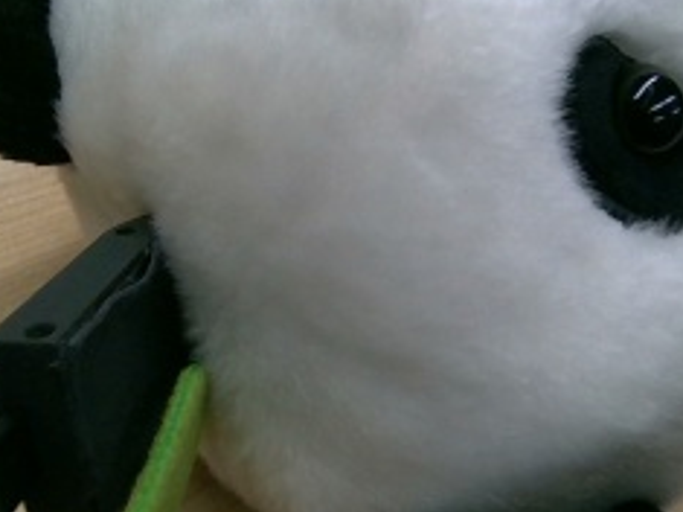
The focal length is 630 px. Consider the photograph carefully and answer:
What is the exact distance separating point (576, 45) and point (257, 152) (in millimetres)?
43

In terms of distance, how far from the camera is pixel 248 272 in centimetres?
9.1

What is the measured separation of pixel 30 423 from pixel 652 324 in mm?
68

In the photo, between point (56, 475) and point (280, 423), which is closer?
point (56, 475)

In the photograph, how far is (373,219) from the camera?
3.08 inches

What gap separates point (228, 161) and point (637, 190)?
5.3cm

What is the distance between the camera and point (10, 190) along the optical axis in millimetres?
153

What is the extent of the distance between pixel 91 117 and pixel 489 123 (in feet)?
0.21

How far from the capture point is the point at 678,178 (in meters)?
0.07

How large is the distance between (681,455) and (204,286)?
64mm

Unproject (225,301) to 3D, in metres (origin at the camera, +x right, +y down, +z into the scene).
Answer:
(-0.015, 0.006, 0.086)

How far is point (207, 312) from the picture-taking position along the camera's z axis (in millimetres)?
88

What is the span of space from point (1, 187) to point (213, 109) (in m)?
0.09

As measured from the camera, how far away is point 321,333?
80 mm

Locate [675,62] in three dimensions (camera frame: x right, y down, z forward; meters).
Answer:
(0.040, -0.023, 0.071)

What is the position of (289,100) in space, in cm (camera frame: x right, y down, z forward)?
(-0.7, -2.0, 8.1)

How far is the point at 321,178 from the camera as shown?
0.08 meters

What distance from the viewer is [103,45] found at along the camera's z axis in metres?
0.10

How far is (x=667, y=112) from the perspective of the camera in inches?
2.76
